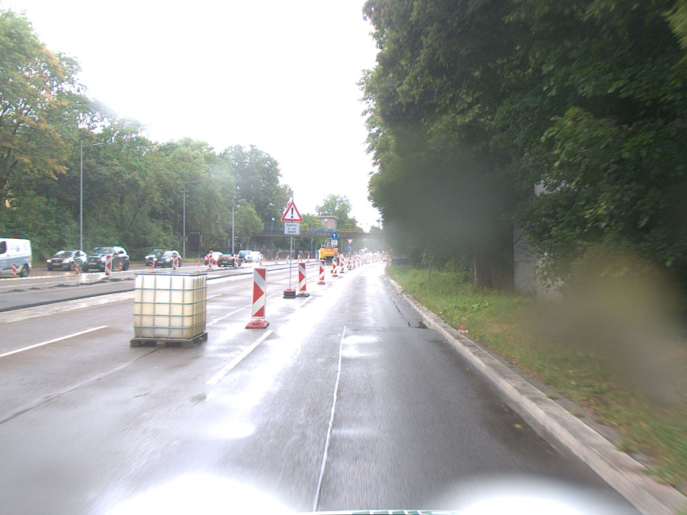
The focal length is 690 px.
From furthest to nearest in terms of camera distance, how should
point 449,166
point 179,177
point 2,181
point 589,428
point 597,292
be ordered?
point 179,177
point 2,181
point 449,166
point 597,292
point 589,428

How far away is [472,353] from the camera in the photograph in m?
10.6

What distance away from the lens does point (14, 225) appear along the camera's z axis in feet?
185

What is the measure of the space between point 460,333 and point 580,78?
469 cm

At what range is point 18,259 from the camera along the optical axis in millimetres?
34854

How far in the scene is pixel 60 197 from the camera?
63014mm

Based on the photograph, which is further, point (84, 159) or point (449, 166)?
point (84, 159)

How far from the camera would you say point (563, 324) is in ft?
42.1

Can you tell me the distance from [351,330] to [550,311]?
423 cm

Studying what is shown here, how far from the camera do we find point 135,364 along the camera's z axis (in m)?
9.92

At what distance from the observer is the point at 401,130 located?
908 inches

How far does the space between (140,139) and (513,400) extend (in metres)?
65.2

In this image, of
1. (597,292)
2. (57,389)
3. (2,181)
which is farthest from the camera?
(2,181)

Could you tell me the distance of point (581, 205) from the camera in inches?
448

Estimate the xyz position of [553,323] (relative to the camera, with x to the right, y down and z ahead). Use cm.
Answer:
(372, 112, 1213)

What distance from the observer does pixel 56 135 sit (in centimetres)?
4694

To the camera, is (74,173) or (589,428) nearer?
(589,428)

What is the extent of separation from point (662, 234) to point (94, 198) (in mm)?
59557

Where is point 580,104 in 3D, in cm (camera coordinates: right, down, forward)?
(384, -237, 1107)

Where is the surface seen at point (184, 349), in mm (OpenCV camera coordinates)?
(-2591, 1442, 11469)

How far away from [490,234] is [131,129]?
5150 cm

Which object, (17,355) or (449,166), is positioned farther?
(449,166)

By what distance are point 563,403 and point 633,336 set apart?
13.9ft
